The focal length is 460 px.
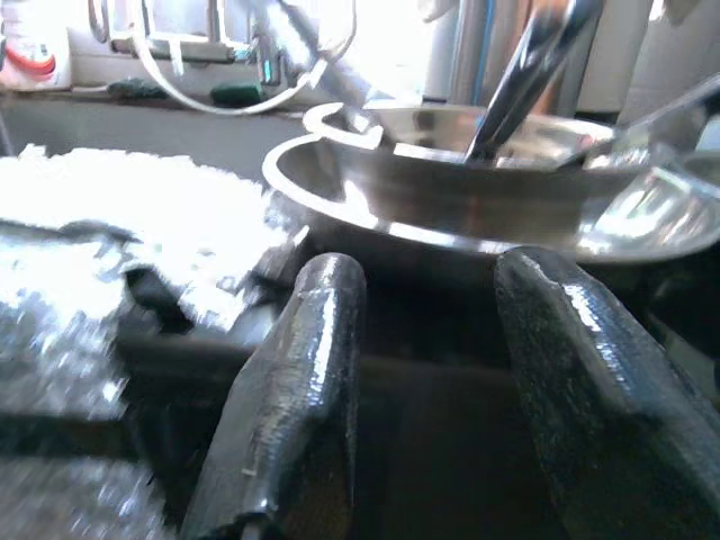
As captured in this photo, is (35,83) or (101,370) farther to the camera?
(35,83)

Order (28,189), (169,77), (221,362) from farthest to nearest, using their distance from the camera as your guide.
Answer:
(169,77) → (28,189) → (221,362)

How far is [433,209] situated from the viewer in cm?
18.0

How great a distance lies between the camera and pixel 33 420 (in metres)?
0.120

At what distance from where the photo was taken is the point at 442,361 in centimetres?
12.4

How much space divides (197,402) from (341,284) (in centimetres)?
6.4

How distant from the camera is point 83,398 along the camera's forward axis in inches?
4.65

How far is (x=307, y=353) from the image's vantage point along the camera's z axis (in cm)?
6.3

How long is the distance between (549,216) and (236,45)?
20.93 inches

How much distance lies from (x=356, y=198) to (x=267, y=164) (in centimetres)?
4.1

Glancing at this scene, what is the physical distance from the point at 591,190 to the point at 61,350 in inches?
7.03

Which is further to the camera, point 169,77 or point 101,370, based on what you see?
point 169,77

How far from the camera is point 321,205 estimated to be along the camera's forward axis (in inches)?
5.99

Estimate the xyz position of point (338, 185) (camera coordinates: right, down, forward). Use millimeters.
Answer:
(-8, -36, 211)

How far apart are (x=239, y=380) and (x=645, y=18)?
0.584 m

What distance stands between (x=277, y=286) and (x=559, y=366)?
0.086 meters

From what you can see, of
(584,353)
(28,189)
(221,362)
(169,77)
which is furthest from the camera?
(169,77)

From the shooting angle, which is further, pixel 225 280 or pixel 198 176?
pixel 198 176

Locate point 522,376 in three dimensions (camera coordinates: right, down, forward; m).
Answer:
(0.031, 0.022, 0.084)

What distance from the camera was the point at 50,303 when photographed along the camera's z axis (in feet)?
0.398

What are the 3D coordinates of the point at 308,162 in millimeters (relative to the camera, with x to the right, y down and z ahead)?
(-22, -47, 213)

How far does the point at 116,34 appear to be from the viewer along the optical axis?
0.589 meters

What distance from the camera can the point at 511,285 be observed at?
0.290ft
